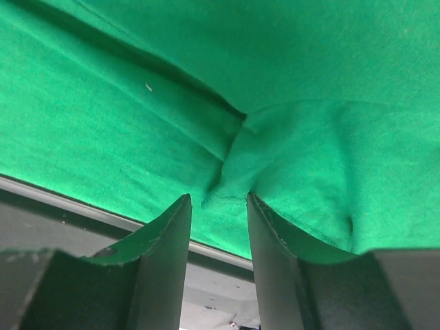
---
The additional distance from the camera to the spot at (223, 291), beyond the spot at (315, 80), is 5.3 inches.
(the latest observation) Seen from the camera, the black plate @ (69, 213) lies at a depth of 7.5 inches.
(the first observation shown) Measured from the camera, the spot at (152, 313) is 2.7 inches away.
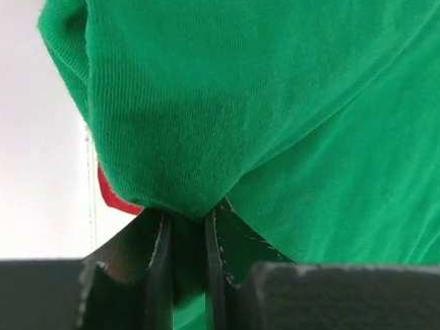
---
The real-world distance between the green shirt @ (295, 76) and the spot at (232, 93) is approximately 1.0 inches.
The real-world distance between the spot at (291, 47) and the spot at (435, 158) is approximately 5.4 inches.
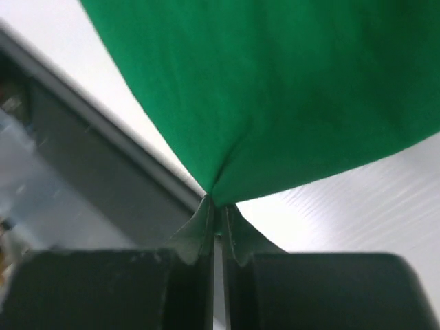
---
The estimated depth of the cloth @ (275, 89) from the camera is 6.4 inches.
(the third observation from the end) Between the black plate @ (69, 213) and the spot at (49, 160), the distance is 2.3 inches.
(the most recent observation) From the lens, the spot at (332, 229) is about 7.8 inches away.
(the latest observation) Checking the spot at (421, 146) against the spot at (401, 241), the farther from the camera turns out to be the spot at (401, 241).
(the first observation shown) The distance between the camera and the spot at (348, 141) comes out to 5.1 inches.
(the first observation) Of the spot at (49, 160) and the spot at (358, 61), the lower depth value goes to the spot at (358, 61).
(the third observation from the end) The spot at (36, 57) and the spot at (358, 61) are 5.3 inches apart.
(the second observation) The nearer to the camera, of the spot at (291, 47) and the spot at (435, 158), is the spot at (291, 47).
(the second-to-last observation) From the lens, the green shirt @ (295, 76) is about 4.5 inches away.
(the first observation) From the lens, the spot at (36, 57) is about 4.5 inches away.
